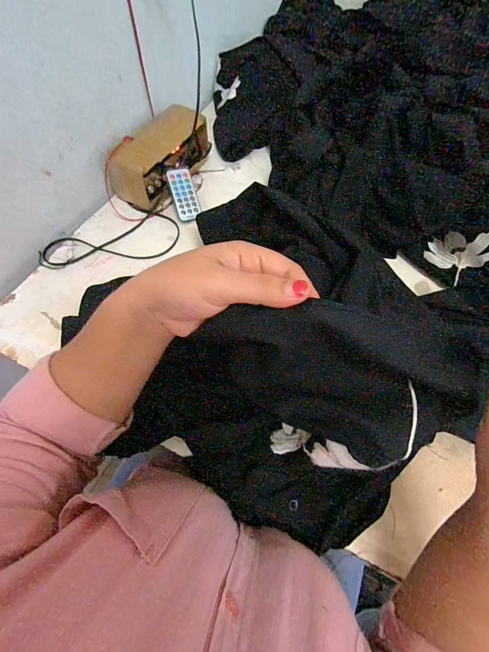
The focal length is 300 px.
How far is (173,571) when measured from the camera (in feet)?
0.641

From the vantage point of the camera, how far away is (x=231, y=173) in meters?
0.563

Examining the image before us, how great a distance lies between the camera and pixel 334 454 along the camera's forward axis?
0.235 metres

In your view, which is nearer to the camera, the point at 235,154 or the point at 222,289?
the point at 222,289

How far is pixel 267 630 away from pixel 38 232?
521 millimetres

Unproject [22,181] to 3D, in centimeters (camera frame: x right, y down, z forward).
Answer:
(-29.2, -19.0, 39.3)

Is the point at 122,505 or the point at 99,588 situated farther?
the point at 122,505

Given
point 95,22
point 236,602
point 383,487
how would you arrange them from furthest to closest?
1. point 95,22
2. point 383,487
3. point 236,602

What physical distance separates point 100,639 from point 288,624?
4.83 inches

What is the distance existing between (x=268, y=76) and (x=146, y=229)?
0.401m

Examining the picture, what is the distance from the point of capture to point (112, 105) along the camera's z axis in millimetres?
459

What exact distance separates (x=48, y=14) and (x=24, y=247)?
27.7cm

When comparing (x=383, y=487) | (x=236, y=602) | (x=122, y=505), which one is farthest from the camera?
(x=383, y=487)

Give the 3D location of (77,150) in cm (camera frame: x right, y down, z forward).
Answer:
(-24.5, -25.7, 43.8)

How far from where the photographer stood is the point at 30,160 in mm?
389

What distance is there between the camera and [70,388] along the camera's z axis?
243 mm

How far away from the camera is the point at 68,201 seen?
451mm

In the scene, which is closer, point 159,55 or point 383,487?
point 383,487

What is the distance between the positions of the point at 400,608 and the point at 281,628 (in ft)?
0.432

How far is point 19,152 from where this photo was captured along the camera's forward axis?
1.231ft

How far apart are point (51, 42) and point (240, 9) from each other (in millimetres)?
534

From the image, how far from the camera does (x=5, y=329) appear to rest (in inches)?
15.81

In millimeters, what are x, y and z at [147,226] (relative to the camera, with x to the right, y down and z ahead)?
(-163, -168, 499)
